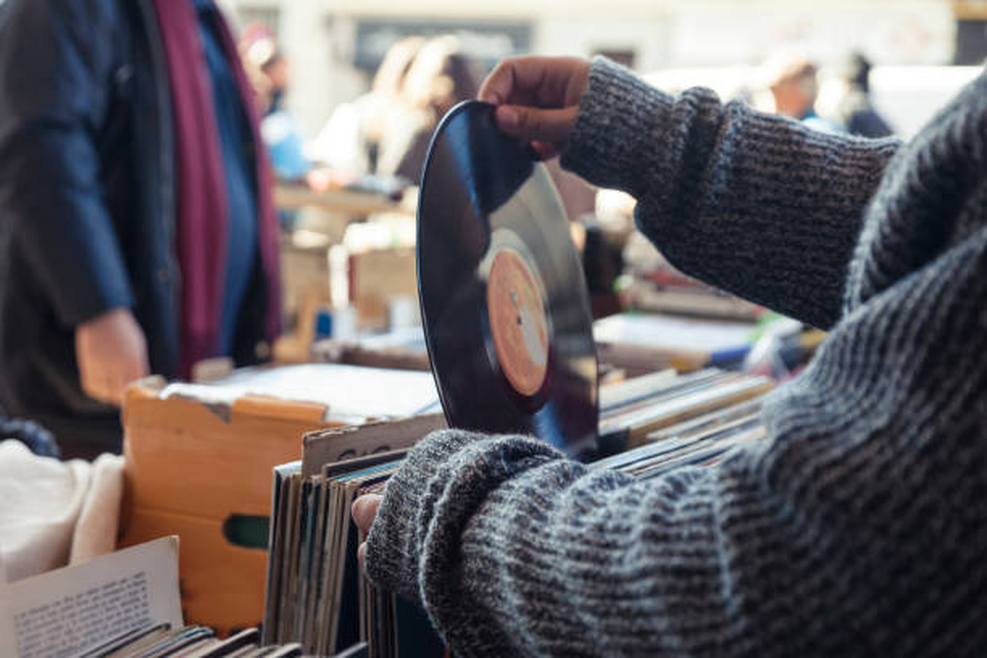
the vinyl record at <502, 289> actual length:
285mm
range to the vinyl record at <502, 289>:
1159mm
